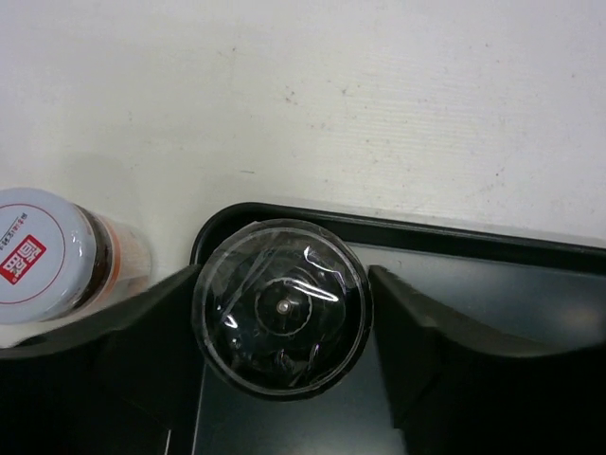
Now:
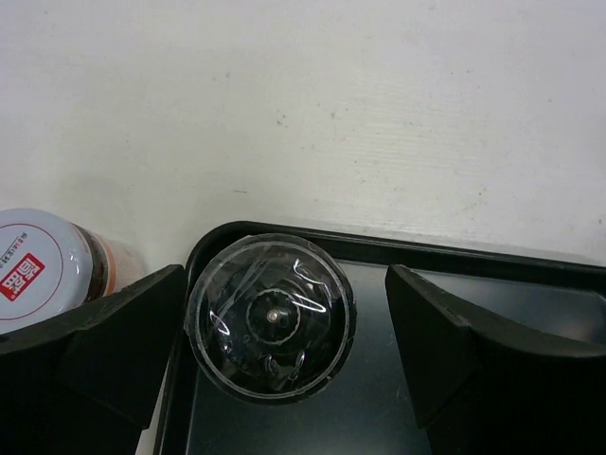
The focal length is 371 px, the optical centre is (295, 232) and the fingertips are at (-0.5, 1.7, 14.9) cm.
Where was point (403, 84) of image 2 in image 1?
[418, 59]
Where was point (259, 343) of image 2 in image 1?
[270, 336]
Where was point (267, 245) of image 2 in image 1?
[275, 231]
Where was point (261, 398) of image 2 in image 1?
[274, 395]
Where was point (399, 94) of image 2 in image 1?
[413, 69]
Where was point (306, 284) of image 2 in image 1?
[318, 273]
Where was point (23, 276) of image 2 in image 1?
[24, 259]
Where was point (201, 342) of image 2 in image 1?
[208, 337]
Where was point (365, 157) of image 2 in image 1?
[378, 136]
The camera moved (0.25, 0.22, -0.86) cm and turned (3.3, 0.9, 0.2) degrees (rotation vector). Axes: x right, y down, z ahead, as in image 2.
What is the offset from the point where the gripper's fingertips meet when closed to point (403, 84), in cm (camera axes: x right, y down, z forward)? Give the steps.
Match in image 1: (418, 59)
Lens distortion: small
With the camera's turn undone = (418, 59) rotated by (-3.3, -0.9, -0.2) degrees = (408, 85)
Parallax in x = 408 − 403 = 5 px, too small to triangulate
Depth by eye ≈ 31.2 cm
Right of the camera ≈ 9.2 cm
Down from the camera ≈ -12.6 cm
From the fingertips = (right, down, depth) − fingertips = (9.2, -12.6, 31.2) − (-0.5, 1.7, 14.9) = (9.7, -14.3, 16.3) cm
Between the fingers? no
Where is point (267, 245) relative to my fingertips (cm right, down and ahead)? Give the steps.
Match in image 1: (275, 231)
Lens distortion: small
With the camera's turn undone = (275, 231) rotated by (-3.3, -0.9, -0.2) degrees = (269, 252)
Parallax in y = 252 − 245 = 7 px, too small to triangulate
Depth by eye ≈ 14.1 cm
Right of the camera = (x − centre x) × depth ÷ focal length = (267 − 295) × 14.1 ÷ 371 = -1.1 cm
Down from the camera = (y − centre y) × depth ÷ focal length = (245 − 232) × 14.1 ÷ 371 = 0.5 cm
From the fingertips = (right, down, depth) − fingertips = (-1.1, 0.5, 14.1) − (-0.5, 1.7, 14.9) = (-0.6, -1.2, -0.8) cm
Between the fingers? maybe
